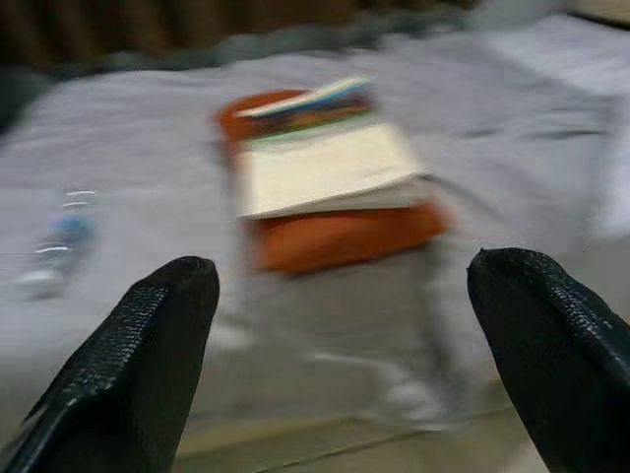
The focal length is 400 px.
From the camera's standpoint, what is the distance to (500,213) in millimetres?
513

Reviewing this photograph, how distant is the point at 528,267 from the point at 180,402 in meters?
0.073

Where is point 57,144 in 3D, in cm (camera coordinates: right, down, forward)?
(-57.5, -20.2, 88.2)

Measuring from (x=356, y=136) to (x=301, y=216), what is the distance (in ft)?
0.496

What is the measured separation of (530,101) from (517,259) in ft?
2.937

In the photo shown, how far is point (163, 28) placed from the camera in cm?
107.0

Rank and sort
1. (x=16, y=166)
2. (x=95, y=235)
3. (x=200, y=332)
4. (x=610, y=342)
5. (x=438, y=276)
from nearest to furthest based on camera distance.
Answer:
(x=610, y=342) < (x=200, y=332) < (x=438, y=276) < (x=95, y=235) < (x=16, y=166)

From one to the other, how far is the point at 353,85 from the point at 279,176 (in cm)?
24.2

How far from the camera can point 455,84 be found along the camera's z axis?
0.932 meters

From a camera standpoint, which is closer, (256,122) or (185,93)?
(256,122)

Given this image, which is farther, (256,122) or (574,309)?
(256,122)

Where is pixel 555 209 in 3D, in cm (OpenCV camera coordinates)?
(31.3, -3.4, 51.7)

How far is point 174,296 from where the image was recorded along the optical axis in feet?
0.242

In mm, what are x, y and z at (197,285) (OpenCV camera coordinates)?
(-26, 11, 87)

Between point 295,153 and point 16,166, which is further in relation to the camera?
point 16,166

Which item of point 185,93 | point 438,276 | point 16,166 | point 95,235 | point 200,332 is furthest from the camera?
point 185,93

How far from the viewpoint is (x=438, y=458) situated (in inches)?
30.64

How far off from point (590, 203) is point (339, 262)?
345mm

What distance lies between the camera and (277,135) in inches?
22.20

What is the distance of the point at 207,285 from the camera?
0.095 m

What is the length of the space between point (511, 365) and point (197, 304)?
6.8 centimetres

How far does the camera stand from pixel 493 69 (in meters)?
0.979

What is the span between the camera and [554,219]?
512 millimetres
